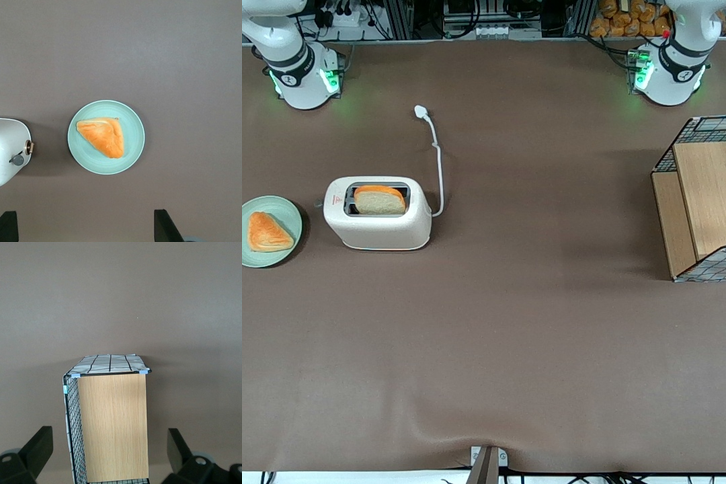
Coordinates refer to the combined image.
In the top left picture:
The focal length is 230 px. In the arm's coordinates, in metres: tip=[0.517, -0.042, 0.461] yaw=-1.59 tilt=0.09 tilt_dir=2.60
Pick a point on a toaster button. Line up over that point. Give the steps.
Toaster button: pixel (17, 159)
Going straight down, the gripper lands at: (107, 113)
Gap right in the picture: about -0.191 m
Gap up in the picture: about -0.078 m
Picture right, in the arm's axes = (cos(yaw), sin(yaw)) = (cos(-1.59), sin(-1.59)) = (-0.019, -1.000)
Picture up, in the arm's axes = (-sin(yaw), cos(yaw)) = (1.000, -0.019)
Move = gap right * picture right + gap up * picture up = -0.191 * (-0.019, -1.000) + (-0.078) * (1.000, -0.019) = (-0.074, 0.192) m
Target = tip + move = (0.517, -0.042) + (-0.074, 0.192) = (0.443, 0.150) m
Distance to move = sqrt((-0.074)^2 + 0.192^2) = 0.206 m
Already lined up (within 0.02 m)? 0.206 >= 0.02, so no
